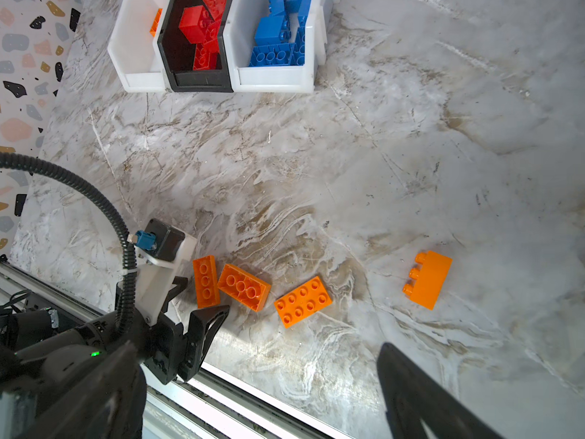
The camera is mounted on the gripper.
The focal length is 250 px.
In the camera image, which one lacks the other on its left side: the red lego seen at 195,22 or the small orange plastic brick seen at 429,278?
(a) the red lego
(b) the small orange plastic brick
Answer:
a
Which way should the gripper drift, right or left, to bump into the small orange plastic brick seen at 429,278?
(a) left
(b) right
Answer:
b
